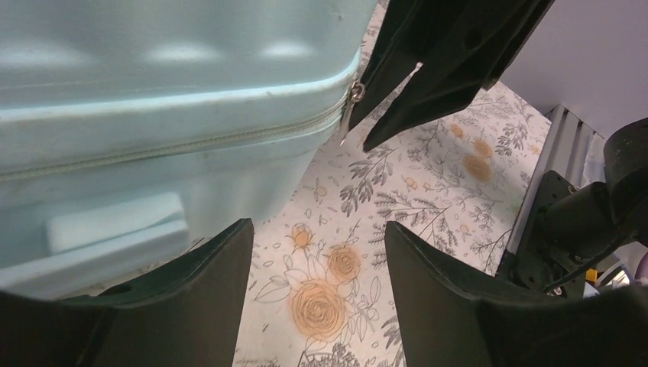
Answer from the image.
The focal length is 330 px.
Can you say whether moving the gripper left would take it away from the luggage at pixel (174,99)?
[A] Yes [B] No
[B] No
Getting the zipper at pixel (315,122) to the luggage at pixel (174,99) means moving it which way on screen, right or left?
[A] left [B] right
[A] left
